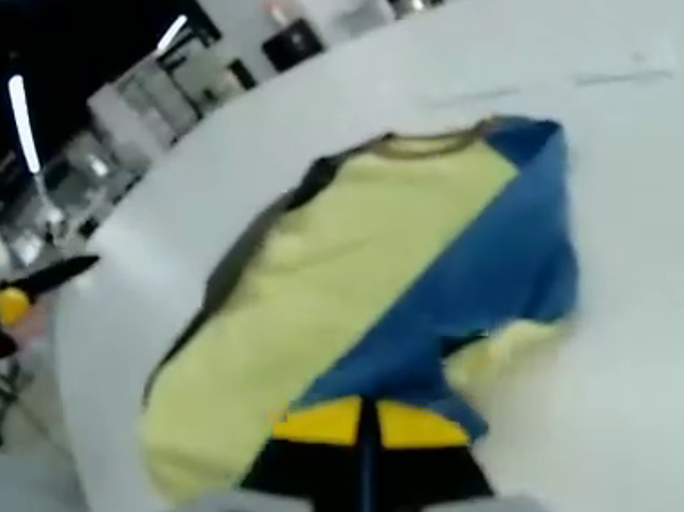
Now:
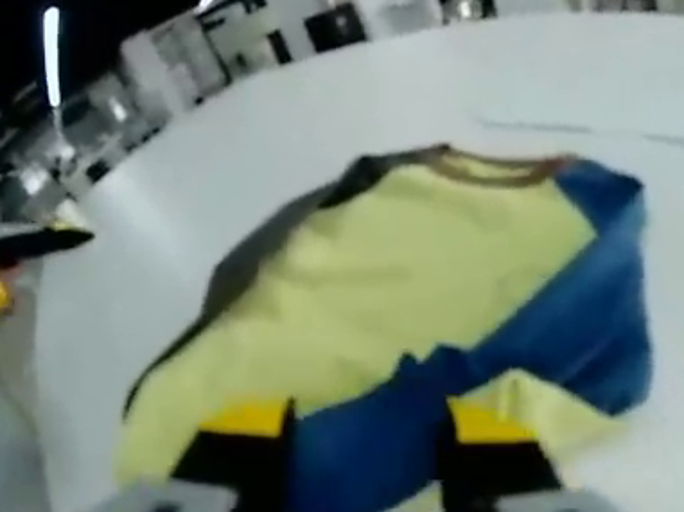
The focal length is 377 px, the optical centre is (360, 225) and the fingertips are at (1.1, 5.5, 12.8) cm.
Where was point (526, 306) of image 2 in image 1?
[452, 247]
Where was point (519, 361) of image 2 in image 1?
[453, 296]
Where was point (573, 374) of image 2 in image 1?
[506, 297]
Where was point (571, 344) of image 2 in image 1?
[498, 271]
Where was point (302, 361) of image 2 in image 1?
[285, 332]
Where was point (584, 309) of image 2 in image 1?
[506, 240]
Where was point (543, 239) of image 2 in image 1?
[473, 190]
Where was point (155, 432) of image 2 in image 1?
[171, 414]
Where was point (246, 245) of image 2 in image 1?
[229, 255]
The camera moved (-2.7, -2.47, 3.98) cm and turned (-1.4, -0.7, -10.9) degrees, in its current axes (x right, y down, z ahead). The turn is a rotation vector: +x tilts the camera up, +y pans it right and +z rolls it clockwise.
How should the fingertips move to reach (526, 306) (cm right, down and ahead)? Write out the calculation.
Same point in image 1: (452, 247)
Lens distortion: too large to triangulate
Depth: about 17.3 cm
Right of the camera: about 8.3 cm
Down from the camera: about 4.0 cm
From the fingertips = (right, down, depth) - fingertips = (8.3, 4.0, 17.3) - (1.1, 5.5, 12.8) = (7.2, -1.5, 4.5) cm
If I closed now, would that point be between the fingertips? no
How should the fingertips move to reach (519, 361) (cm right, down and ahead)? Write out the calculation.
Same point in image 1: (453, 296)
Lens distortion: too large to triangulate
Depth: about 15.3 cm
Right of the camera: about 7.2 cm
Down from the camera: about 6.2 cm
From the fingertips = (right, down, depth) - fingertips = (7.2, 6.2, 15.3) - (1.1, 5.5, 12.8) = (6.1, 0.7, 2.5) cm
If I closed now, would that point be between the fingertips? no
